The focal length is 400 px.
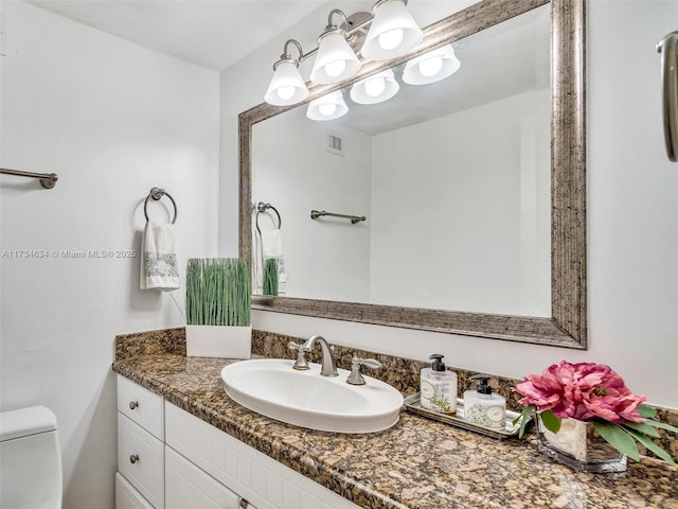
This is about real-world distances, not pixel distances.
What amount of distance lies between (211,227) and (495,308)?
151cm

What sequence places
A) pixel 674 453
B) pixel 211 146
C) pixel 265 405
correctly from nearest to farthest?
pixel 674 453 < pixel 265 405 < pixel 211 146

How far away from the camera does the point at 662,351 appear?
2.75ft

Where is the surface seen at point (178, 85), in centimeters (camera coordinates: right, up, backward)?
(-80, 84, -197)

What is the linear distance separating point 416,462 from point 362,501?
0.48 ft

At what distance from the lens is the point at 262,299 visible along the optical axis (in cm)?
184

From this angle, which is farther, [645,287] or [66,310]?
[66,310]

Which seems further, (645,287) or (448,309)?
(448,309)

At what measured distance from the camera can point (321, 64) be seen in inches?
53.0

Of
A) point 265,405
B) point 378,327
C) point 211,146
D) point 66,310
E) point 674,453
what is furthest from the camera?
point 211,146

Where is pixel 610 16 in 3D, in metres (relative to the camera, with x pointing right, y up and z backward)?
(0.63, 0.55, -0.91)

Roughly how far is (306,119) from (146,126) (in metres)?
0.79

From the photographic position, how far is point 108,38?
175cm

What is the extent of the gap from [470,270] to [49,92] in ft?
5.72

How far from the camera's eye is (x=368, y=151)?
1459mm

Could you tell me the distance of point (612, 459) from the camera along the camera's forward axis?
0.76m

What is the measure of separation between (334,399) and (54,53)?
173 cm

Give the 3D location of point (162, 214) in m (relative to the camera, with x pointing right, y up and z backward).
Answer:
(-0.85, 0.19, -1.90)

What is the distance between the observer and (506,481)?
739mm

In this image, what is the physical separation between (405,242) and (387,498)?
81 cm

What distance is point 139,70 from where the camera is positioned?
184 cm

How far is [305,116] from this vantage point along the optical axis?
1.68 m

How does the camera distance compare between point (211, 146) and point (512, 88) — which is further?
point (211, 146)
